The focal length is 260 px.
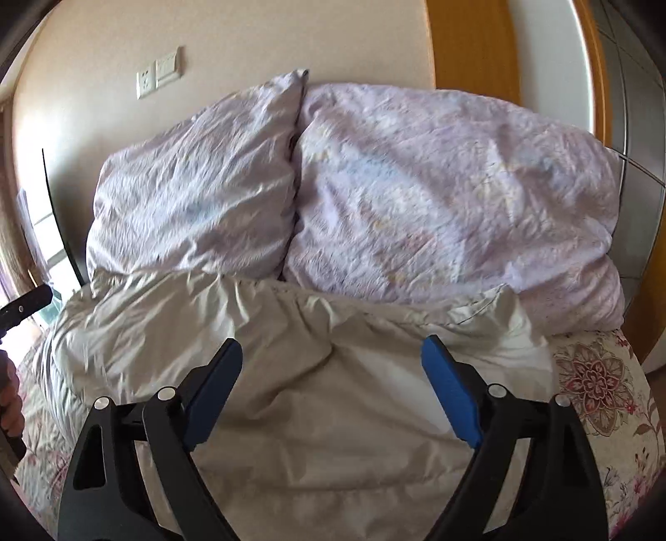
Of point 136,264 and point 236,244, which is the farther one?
point 136,264

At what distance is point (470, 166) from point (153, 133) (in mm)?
658

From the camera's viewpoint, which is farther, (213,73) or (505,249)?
(213,73)

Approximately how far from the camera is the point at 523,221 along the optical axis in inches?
9.11

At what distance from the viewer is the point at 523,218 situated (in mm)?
231

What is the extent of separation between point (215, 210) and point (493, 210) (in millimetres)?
363

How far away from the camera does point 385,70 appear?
0.32 meters

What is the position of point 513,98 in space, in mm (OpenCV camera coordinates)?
(302, -288, 272)

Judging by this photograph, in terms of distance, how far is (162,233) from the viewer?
0.39 m

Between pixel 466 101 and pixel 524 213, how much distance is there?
0.17 meters

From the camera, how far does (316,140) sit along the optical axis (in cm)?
31.6

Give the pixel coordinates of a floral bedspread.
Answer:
(595,387)

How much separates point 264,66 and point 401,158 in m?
0.32

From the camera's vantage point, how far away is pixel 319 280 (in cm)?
34.4

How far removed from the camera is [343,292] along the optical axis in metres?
0.33

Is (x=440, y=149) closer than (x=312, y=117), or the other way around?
(x=440, y=149)

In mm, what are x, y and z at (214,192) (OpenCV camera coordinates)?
(-172, -114, 335)

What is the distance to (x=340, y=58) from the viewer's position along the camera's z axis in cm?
31.8
